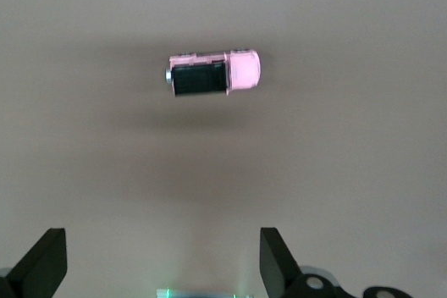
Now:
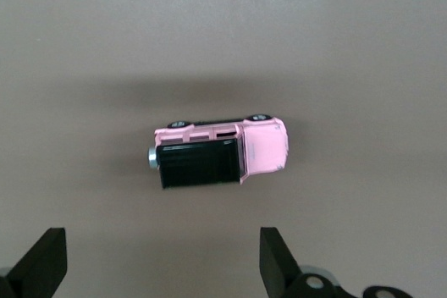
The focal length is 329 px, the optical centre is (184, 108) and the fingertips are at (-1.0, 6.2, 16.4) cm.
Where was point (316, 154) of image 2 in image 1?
[280, 78]
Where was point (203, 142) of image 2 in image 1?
[203, 65]
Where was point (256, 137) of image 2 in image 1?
[238, 63]
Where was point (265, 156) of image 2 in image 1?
[244, 76]
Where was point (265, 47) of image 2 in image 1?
[247, 1]
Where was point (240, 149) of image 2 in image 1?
[227, 71]
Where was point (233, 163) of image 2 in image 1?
[222, 80]
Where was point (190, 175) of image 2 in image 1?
[193, 87]
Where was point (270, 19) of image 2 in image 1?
out of view
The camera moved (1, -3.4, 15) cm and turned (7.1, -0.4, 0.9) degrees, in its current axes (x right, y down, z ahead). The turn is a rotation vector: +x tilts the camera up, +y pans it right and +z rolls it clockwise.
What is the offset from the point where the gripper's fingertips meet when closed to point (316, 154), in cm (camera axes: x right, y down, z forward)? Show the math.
Same point in image 1: (280, 78)
Lens distortion: small
Corrected for the turn = (280, 78) rotated by (-7.1, 0.4, -0.9) degrees = (282, 117)
Disparity in y = 117 − 154 = -37 px
Pixels from centre = 117 − 108 = 9 px
Depth = (focal length × move down − pixels from centre × move ahead) ÷ disparity = (329 × (-3.4) − 9 × 15) ÷ (-37) = (-1118.6 − 135) ÷ (-37) = -1253.6 ÷ (-37) = 33.9 cm
Right of the camera = (x − centre x) × depth ÷ focal length = (316 − 184) × 33.9 ÷ 329 = 13.6 cm
Down from the camera = (y − centre y) × depth ÷ focal length = (154 − 108) × 33.9 ÷ 329 = 4.7 cm
Offset = (right, down, depth) − fingertips = (13.6, 4.7, 33.9) − (-1.0, 6.2, 16.4) = (14.6, -1.5, 17.5) cm
Between the fingers? no
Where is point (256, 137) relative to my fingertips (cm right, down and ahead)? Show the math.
Same point in image 1: (238, 63)
Lens distortion: small
Corrected for the turn = (238, 63) rotated by (-7.1, 0.4, -0.9) degrees = (239, 103)
Disparity in y = 103 − 137 = -34 px
Pixels from centre = 103 − 108 = -5 px
Depth = (focal length × move down − pixels from centre × move ahead) ÷ disparity = (329 × (-3.4) − (-5) × 15) ÷ (-34) = (-1118.6 − (-75)) ÷ (-34) = -1043.6 ÷ (-34) = 30.7 cm
Right of the camera = (x − centre x) × depth ÷ focal length = (256 − 184) × 30.7 ÷ 329 = 6.7 cm
Down from the camera = (y − centre y) × depth ÷ focal length = (137 − 108) × 30.7 ÷ 329 = 2.7 cm
Offset = (right, down, depth) − fingertips = (6.7, 2.7, 30.7) − (-1.0, 6.2, 16.4) = (7.7, -3.5, 14.3) cm
Between the fingers? no
